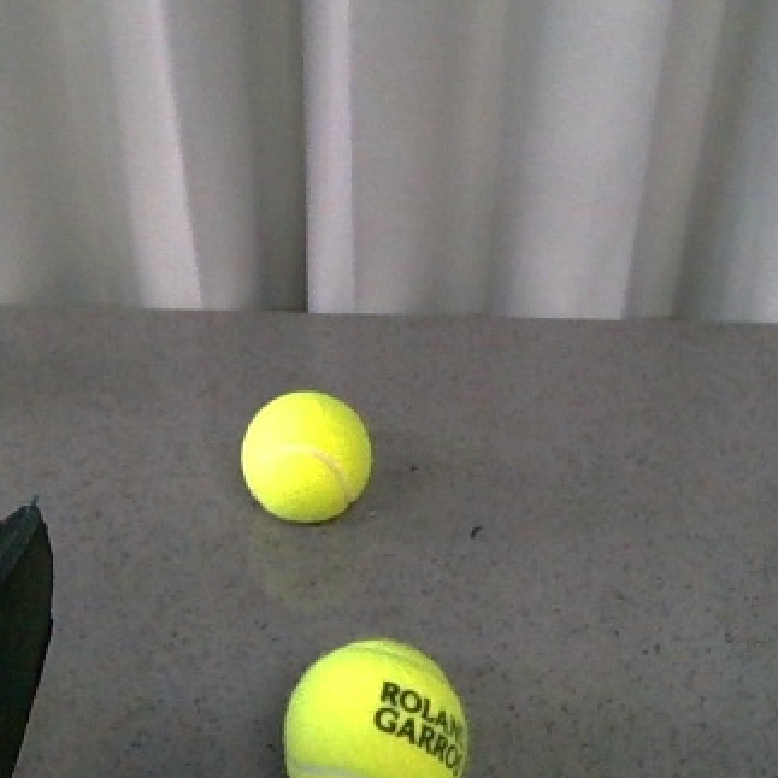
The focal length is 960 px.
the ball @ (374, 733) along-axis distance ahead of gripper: 14.0 cm
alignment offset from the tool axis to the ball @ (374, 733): Left 0.3 cm; down 21.9 cm
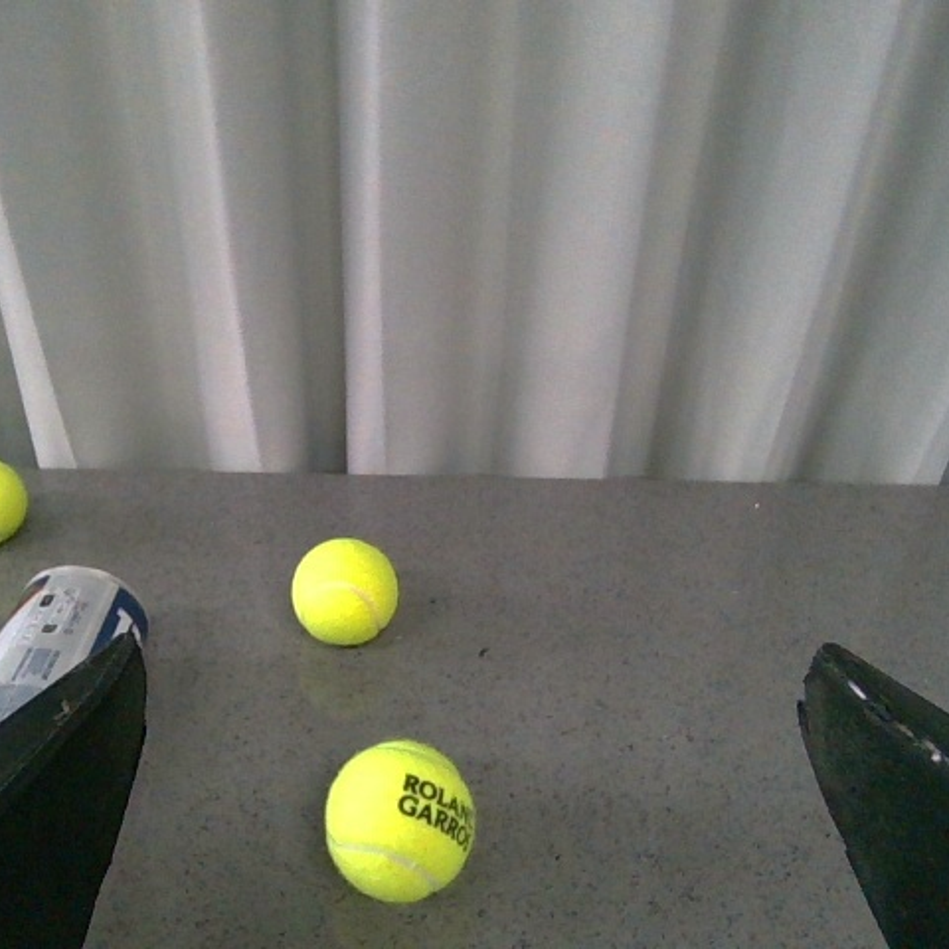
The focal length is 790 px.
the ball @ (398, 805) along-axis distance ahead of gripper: 14.6 cm
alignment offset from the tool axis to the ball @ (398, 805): Left 0.8 cm; down 21.8 cm
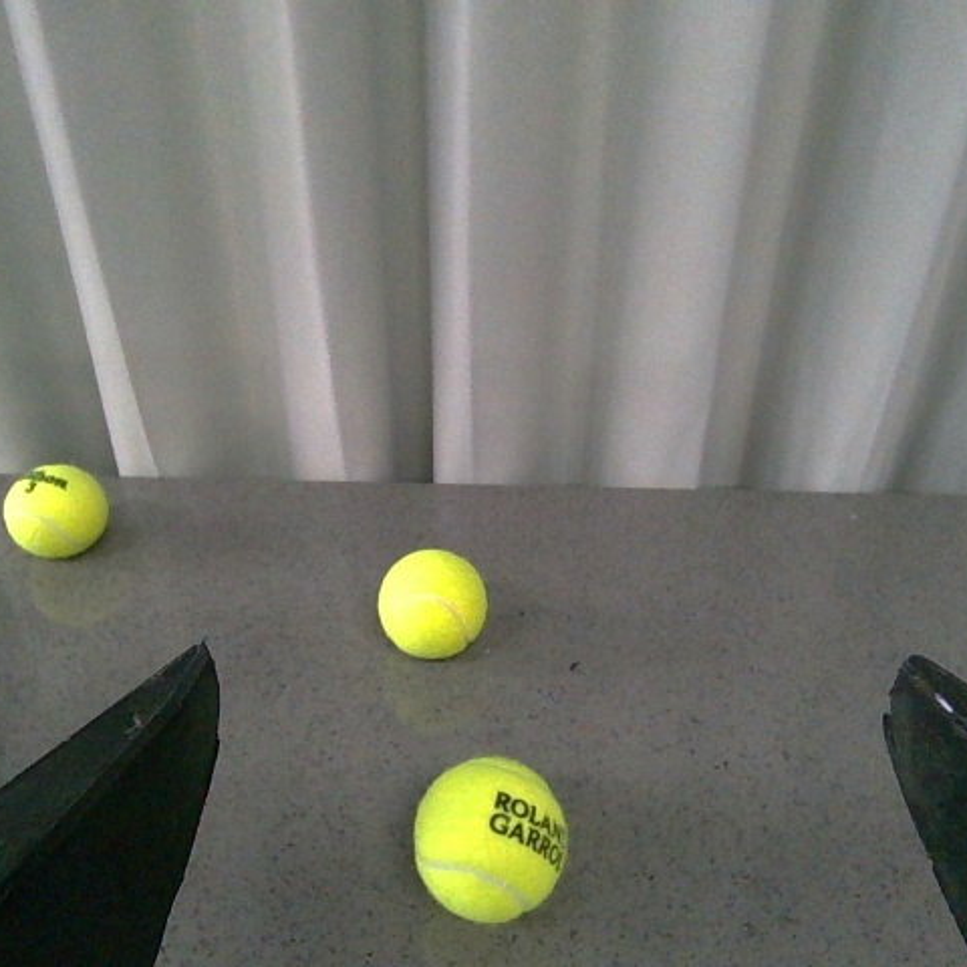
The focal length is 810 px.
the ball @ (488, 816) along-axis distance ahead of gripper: 14.7 cm
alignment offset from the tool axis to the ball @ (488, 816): Left 0.3 cm; down 21.6 cm
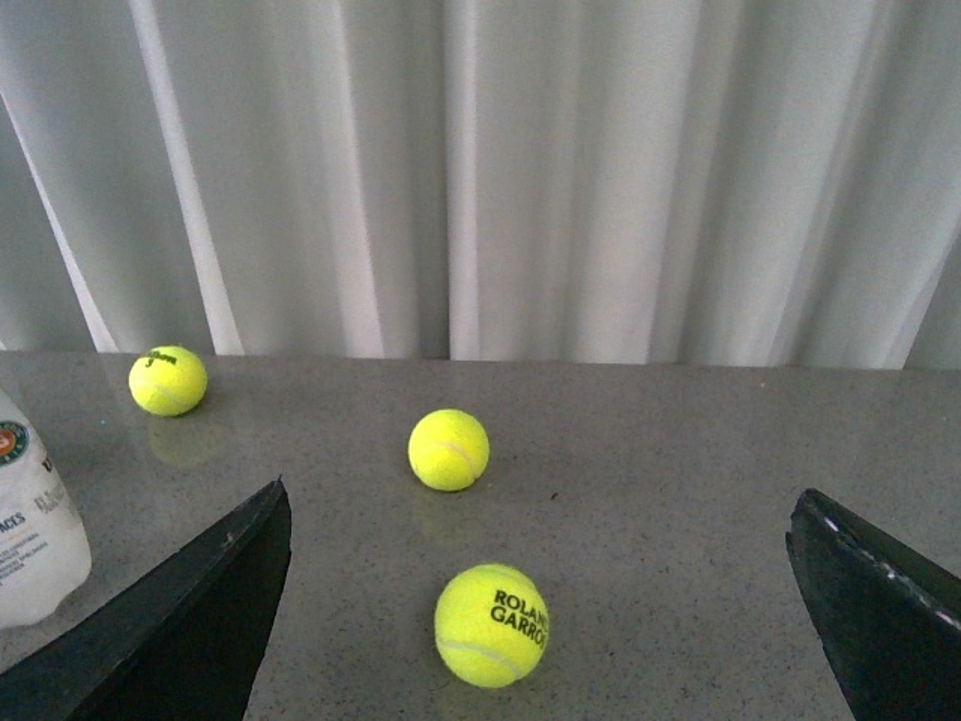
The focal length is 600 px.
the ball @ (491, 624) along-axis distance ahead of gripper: 14.0 cm
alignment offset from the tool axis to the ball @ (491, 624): Left 0.3 cm; down 22.0 cm
